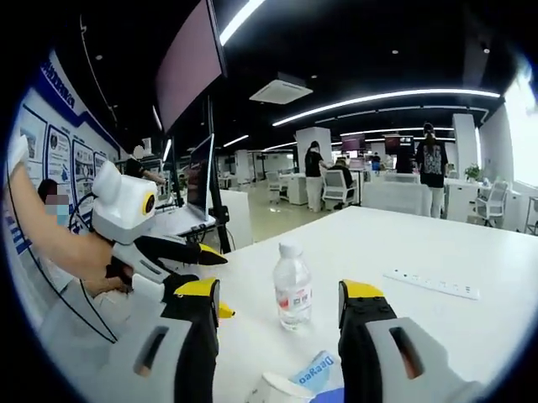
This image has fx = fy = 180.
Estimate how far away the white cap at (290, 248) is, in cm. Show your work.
Actual span ≈ 3.0 cm
Endpoints: (279, 248), (301, 248)
Span in the image = 301 - 279 = 22 px
Depth = focal length × actual span / span in the image = 180 × 3.0 / 22 = 24.5 cm
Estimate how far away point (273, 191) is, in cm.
475.3
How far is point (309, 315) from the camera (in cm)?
26.7
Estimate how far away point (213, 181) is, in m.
0.609
